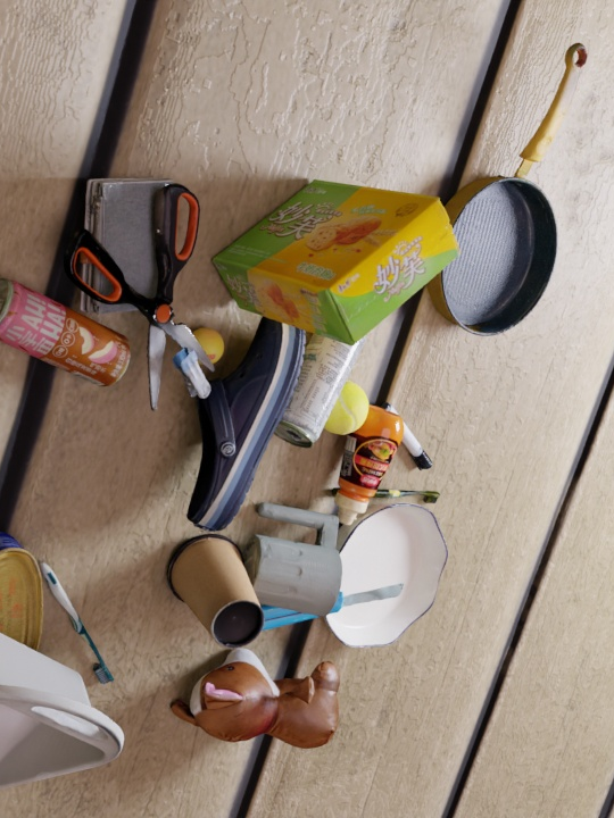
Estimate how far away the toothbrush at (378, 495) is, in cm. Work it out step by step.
Edges: (328, 493), (439, 497)
Physical span across the line of sight ~ 14.5 cm
Span in the image = sqrt((439 - 328)**2 + (497 - 493)**2) = 111 px
Focal length ~ 1040 px
Distance from the camera = focal length * physical span / span in the image = 1040 * 14.5 / 111 = 135.9 cm
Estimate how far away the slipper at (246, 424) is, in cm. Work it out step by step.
Edges: (280, 322), (189, 520)
Physical span across the line of sight ~ 23.7 cm
Span in the image = sqrt((280 - 189)**2 + (520 - 322)**2) = 218 px
Distance from the camera = focal length * physical span / span in the image = 1040 * 23.7 / 218 = 113.1 cm
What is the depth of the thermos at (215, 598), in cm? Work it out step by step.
Edges: (192, 537), (234, 648)
Physical span across the line of sight ~ 13.3 cm
Span in the image = sqrt((234 - 192)**2 + (648 - 537)**2) = 119 px
Distance from the camera = focal length * physical span / span in the image = 1040 * 13.3 / 119 = 116.2 cm
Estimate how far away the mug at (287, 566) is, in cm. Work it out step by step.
Edges: (294, 507), (295, 611)
Physical span across the line of sight ~ 12.4 cm
Span in the image = sqrt((295 - 294)**2 + (611 - 507)**2) = 104 px
Distance from the camera = focal length * physical span / span in the image = 1040 * 12.4 / 104 = 124.0 cm
